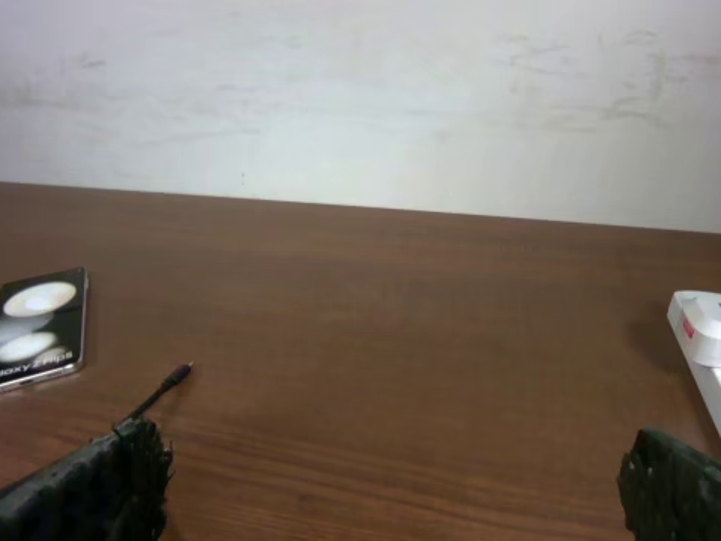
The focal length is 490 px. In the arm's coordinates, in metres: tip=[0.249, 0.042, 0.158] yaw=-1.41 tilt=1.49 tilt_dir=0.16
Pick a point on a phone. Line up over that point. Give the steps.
Phone: at (32, 347)
Where the gripper would land: below the image
Gap right in the image ≈ -0.297 m
Gap up in the image ≈ 0.238 m
Image right, in the arm's axes = (cos(yaw), sin(yaw)) = (cos(-1.41), sin(-1.41)) = (0.160, -0.987)
Image up, in the arm's axes = (-sin(yaw), cos(yaw)) = (0.987, 0.160)
Move = gap right * image right + gap up * image up = -0.297 * (0.160, -0.987) + 0.238 * (0.987, 0.160) = (0.187, 0.331) m
New position = tip + move = (0.249, 0.042) + (0.187, 0.331) = (0.436, 0.373) m
Distance to move = sqrt(0.187^2 + 0.331^2) = 0.380 m
Lined up before the move (within 0.02 m)? 0.380 >= 0.02, so no
